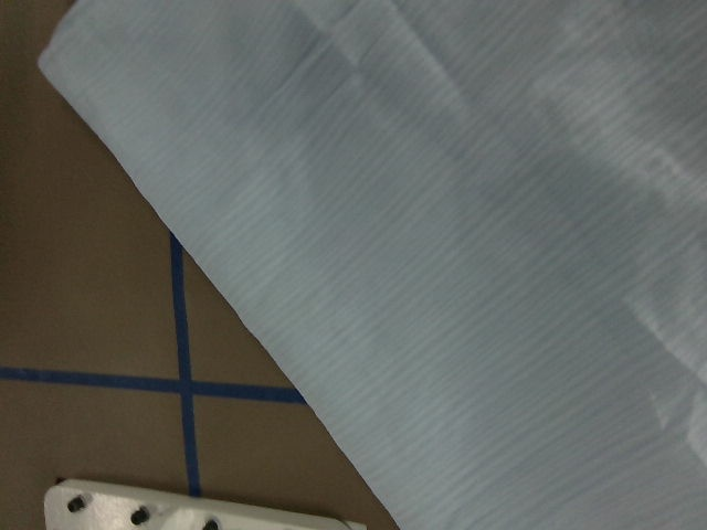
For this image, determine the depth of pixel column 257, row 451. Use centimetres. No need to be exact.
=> The depth is 34 centimetres.
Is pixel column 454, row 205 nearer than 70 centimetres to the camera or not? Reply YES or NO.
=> YES
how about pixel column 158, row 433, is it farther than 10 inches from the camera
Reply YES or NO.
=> YES
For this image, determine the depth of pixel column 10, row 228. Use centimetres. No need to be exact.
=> The camera is 40 centimetres from pixel column 10, row 228.
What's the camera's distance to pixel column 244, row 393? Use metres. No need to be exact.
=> It's roughly 0.34 metres from the lens.
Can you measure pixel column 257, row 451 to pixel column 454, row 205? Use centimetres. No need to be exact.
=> Roughly 21 centimetres.
